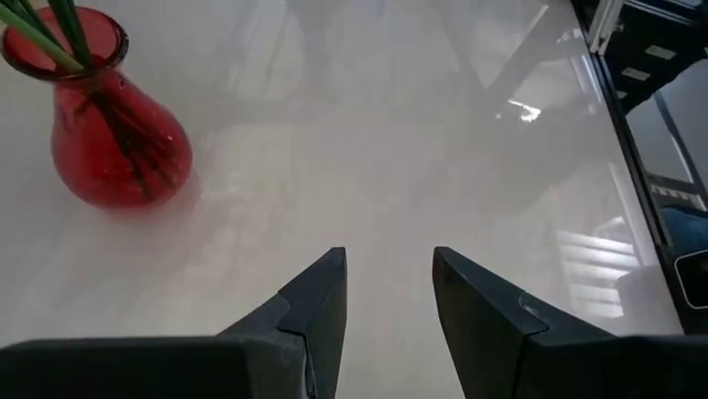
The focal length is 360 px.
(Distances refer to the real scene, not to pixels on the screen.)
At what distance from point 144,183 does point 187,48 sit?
158 mm

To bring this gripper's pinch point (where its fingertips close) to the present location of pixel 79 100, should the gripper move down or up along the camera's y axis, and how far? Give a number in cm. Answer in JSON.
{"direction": "up", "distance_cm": 6.4}

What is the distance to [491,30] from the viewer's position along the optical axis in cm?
43.1

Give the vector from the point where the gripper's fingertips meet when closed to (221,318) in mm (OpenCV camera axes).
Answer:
(-90, 49, 100)

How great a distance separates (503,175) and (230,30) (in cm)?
27.9

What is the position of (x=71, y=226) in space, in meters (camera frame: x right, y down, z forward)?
(-0.171, 0.014, 0.212)

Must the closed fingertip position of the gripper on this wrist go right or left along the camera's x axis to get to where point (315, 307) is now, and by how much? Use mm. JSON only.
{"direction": "left", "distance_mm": 18}

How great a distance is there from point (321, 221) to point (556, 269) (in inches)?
7.63

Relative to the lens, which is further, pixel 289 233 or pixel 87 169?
pixel 289 233

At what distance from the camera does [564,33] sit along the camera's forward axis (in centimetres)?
47.4

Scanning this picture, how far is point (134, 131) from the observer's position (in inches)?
7.09

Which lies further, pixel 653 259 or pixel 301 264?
pixel 653 259

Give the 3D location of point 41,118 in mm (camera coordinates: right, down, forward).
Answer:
(-213, -57, 238)

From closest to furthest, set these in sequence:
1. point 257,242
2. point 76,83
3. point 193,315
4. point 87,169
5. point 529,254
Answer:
1. point 76,83
2. point 87,169
3. point 193,315
4. point 257,242
5. point 529,254

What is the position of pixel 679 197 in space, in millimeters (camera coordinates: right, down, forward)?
(1626, -25, 1787)

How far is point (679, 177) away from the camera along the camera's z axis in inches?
73.69

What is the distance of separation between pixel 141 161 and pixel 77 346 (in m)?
0.18

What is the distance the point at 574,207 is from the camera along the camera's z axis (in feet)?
1.07

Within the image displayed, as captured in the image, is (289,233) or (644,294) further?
(644,294)

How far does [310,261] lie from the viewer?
23.9 centimetres

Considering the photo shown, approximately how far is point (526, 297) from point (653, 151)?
2459mm

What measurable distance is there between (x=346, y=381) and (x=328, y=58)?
0.27 metres

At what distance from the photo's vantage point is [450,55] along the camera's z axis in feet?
1.27

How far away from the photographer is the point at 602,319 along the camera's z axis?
0.28 m

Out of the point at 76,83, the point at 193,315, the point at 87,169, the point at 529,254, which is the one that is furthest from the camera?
the point at 529,254

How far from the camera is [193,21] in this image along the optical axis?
0.31 m

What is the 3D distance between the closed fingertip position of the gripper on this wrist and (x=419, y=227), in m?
0.17
